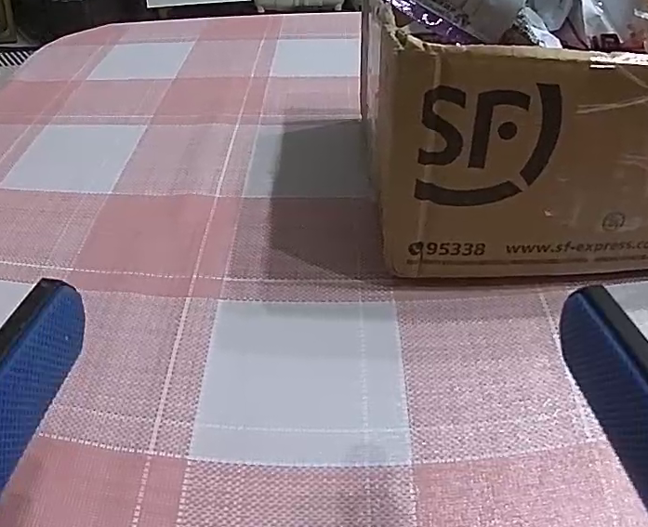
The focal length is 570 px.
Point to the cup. I don't see any cup in this image.
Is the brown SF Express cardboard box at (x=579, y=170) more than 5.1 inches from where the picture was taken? Yes
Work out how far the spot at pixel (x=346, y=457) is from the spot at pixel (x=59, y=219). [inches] 7.4 inches
